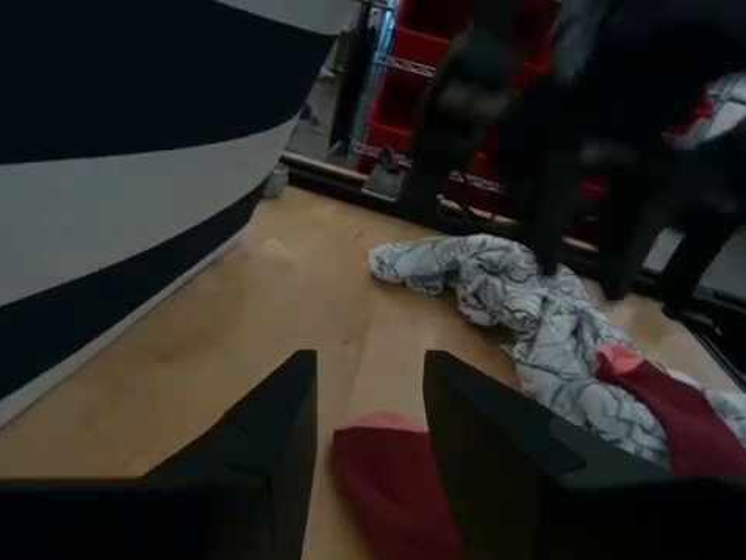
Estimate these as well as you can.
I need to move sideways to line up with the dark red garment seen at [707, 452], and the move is 22.9 cm right.
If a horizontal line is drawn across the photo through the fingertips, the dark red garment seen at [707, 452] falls below it.
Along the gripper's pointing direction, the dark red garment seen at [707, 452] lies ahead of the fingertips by 16.5 cm.
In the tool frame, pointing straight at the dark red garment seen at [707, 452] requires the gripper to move down.
